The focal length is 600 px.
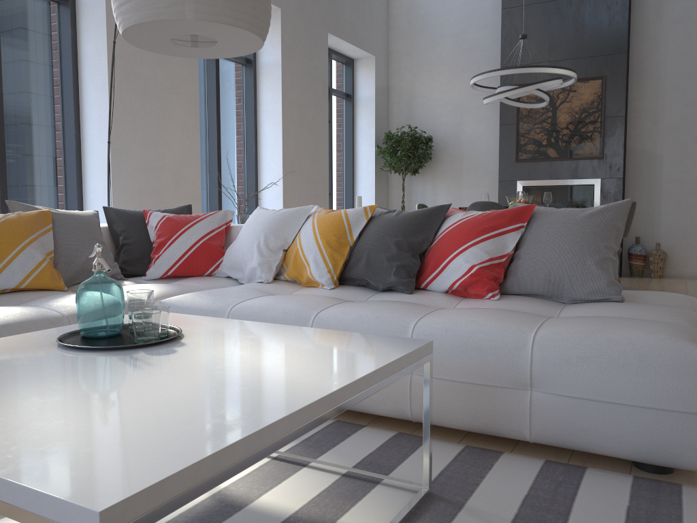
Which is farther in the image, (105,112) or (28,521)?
(105,112)

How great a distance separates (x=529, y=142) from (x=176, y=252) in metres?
5.64

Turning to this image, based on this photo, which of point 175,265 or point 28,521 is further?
point 175,265

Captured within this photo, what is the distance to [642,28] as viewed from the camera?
7304mm

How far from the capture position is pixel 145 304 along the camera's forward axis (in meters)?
1.76

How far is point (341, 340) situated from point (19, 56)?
4102 millimetres

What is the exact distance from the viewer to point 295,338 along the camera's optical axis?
1.69 metres

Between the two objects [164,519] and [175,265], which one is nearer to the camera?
[164,519]

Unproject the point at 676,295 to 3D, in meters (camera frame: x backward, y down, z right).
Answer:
(-2.61, 0.15, 1.42)

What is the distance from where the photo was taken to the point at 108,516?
28.4 inches

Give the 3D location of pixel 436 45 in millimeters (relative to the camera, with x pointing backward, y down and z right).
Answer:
(-8562, -3065, 1250)

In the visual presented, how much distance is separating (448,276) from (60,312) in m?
1.60

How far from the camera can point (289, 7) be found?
21.9ft

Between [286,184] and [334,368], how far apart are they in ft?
18.1

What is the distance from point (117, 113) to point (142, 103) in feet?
0.91

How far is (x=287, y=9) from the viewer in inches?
262

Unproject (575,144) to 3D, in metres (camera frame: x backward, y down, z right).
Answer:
(-7.45, -1.45, 2.80)

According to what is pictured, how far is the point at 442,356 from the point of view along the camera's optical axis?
2.04 m

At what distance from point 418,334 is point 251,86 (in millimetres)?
5296

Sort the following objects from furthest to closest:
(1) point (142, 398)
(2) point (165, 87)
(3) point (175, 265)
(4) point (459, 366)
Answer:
(2) point (165, 87), (3) point (175, 265), (4) point (459, 366), (1) point (142, 398)

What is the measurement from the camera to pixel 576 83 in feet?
24.3

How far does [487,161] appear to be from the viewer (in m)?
8.34

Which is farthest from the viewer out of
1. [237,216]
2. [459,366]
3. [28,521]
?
[237,216]
